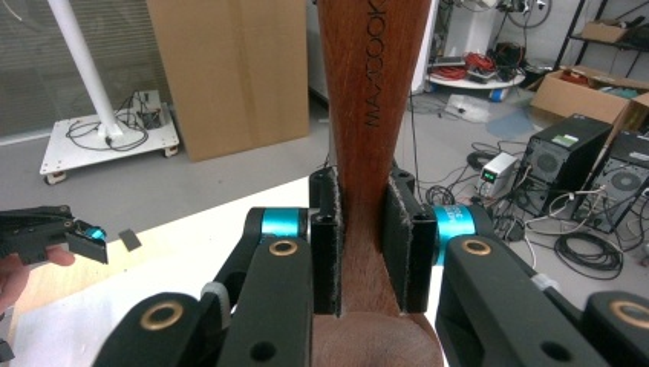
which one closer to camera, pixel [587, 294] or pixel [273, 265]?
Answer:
Pixel [273, 265]
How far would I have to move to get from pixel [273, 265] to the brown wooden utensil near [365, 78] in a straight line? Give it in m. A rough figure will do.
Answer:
0.04m
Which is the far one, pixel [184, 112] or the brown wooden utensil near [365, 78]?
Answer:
Pixel [184, 112]
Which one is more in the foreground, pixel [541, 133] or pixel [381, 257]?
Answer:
Pixel [381, 257]
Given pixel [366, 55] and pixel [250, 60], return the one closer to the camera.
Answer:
Pixel [366, 55]
